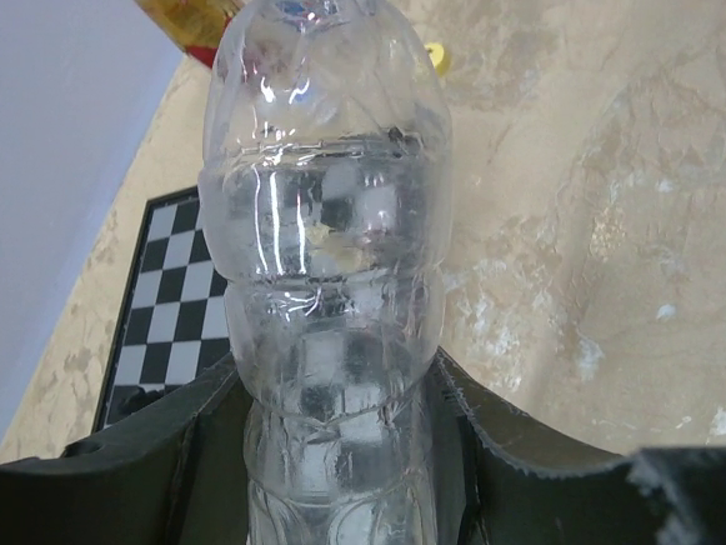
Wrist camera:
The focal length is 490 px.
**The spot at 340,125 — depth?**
87 mm

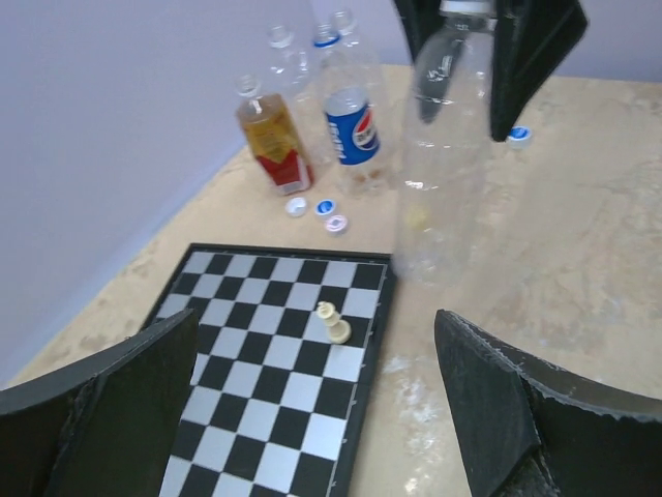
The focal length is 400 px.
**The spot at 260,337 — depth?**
457 mm

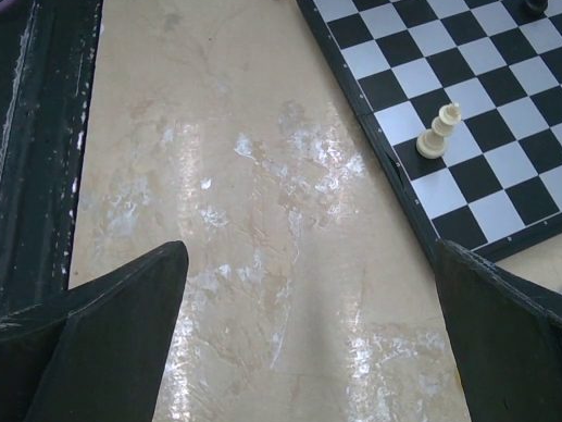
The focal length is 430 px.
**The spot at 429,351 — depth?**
324 mm

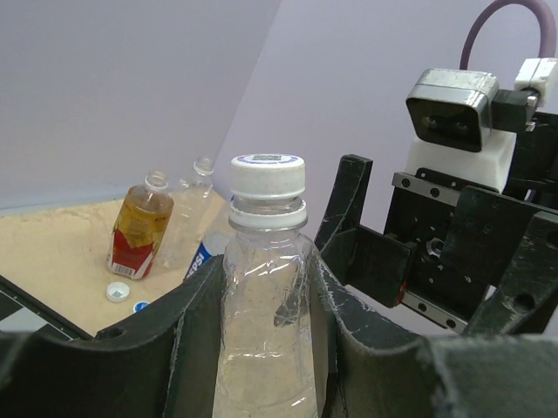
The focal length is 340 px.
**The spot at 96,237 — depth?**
578 mm

